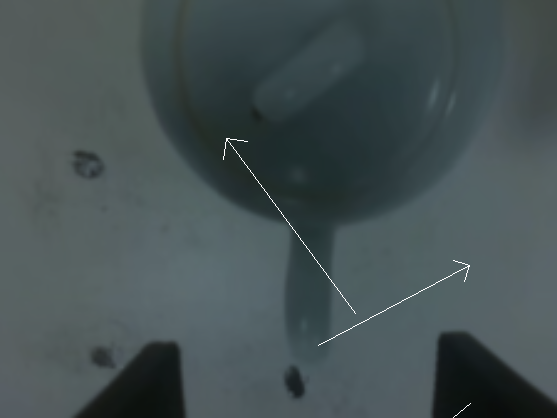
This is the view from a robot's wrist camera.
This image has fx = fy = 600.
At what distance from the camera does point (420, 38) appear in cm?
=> 16.6
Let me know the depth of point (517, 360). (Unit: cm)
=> 19.9
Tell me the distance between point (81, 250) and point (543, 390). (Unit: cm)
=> 16.2
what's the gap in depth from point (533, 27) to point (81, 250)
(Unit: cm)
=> 4.0
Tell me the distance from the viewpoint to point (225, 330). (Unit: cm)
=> 20.8
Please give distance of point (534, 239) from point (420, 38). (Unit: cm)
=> 7.1
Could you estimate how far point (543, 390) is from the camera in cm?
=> 20.1
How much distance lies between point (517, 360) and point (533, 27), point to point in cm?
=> 10.6
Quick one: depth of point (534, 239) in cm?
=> 18.4
